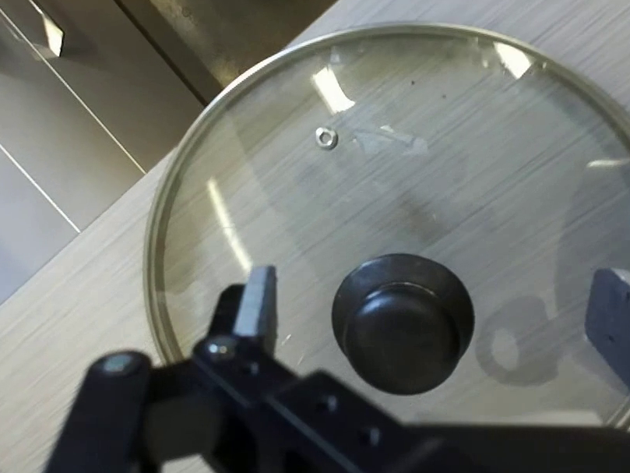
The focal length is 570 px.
which farther point (79, 3) or point (556, 348) - Point (79, 3).
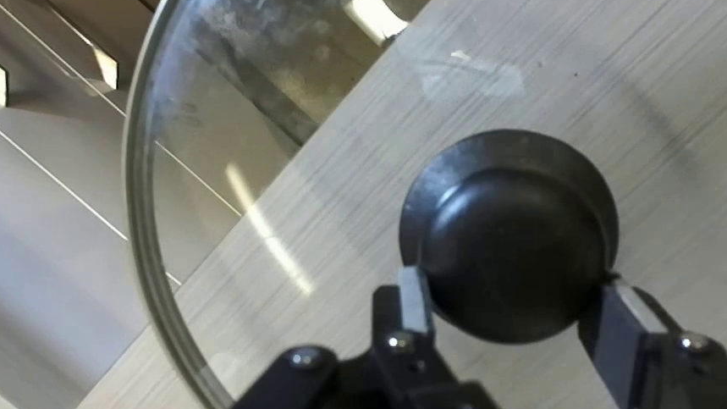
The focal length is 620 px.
which farther point (115, 405) or point (88, 243) - Point (88, 243).
